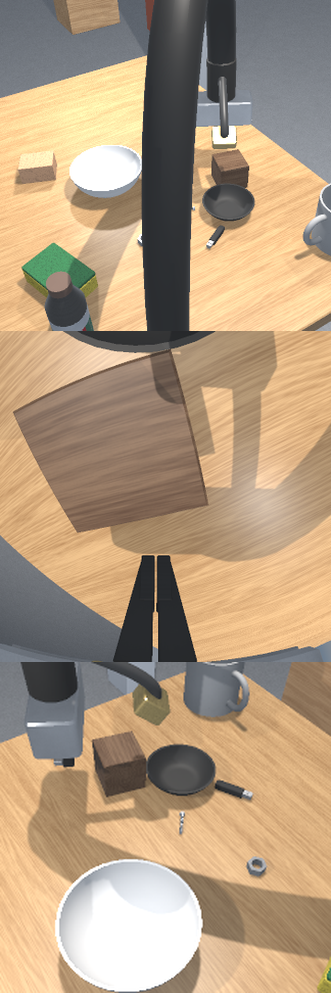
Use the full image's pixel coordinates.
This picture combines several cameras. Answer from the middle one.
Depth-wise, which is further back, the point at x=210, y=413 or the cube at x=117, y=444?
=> The point at x=210, y=413 is further away.
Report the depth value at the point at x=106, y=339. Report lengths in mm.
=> 76mm or so.
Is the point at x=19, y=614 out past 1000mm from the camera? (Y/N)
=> Y
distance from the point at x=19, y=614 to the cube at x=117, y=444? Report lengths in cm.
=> I get 276.9cm.
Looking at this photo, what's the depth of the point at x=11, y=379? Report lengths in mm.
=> About 100mm.
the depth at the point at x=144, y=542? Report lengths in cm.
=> Looks like 16.6cm.
